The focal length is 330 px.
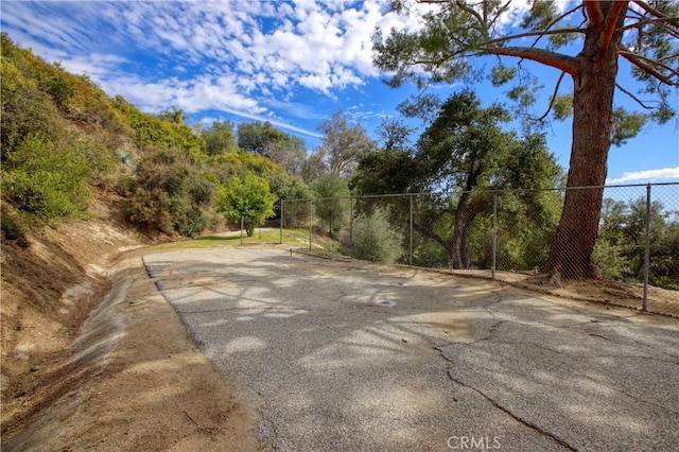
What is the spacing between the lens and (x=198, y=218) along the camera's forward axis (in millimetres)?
18516

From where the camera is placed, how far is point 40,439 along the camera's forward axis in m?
1.98

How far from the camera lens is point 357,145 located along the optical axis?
3828 centimetres

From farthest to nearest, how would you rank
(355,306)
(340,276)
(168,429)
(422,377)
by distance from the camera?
(340,276) → (355,306) → (422,377) → (168,429)

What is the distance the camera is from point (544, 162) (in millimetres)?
11078

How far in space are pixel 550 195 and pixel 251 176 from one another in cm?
1418

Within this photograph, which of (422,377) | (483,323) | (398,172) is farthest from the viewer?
(398,172)

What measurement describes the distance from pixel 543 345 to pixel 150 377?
3.72 m

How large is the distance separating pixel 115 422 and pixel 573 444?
2.77 metres

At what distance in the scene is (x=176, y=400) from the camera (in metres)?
2.33

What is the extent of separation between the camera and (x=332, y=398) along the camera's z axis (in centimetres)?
234

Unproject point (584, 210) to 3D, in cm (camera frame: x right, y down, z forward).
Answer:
(470, -30, 629)

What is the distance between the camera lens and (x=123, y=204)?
1603 centimetres

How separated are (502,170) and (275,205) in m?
17.0

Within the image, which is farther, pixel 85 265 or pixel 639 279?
pixel 639 279

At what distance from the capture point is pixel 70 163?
6648 mm

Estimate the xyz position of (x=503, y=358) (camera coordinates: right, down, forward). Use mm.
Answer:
(1525, 1229, 3045)

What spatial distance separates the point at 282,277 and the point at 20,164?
18.0ft

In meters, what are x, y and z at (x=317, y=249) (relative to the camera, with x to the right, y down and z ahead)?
(-0.87, 0.95, 13.05)

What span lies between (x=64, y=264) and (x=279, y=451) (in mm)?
7713

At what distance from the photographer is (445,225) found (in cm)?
1317

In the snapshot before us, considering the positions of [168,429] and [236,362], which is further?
[236,362]

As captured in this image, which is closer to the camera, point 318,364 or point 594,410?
point 594,410
